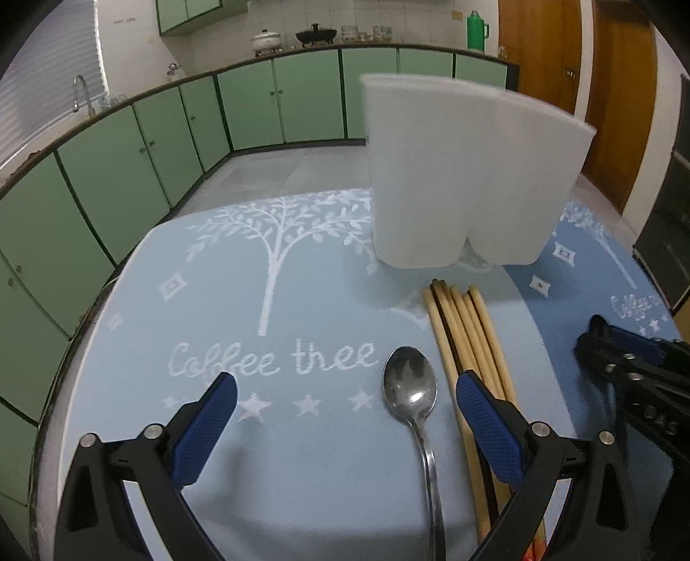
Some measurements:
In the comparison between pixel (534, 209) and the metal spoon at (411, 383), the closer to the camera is the metal spoon at (411, 383).
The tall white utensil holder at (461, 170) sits 13.0cm from the camera.
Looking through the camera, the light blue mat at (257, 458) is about 10.7cm away.
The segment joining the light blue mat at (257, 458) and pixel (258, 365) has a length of 5.3cm.
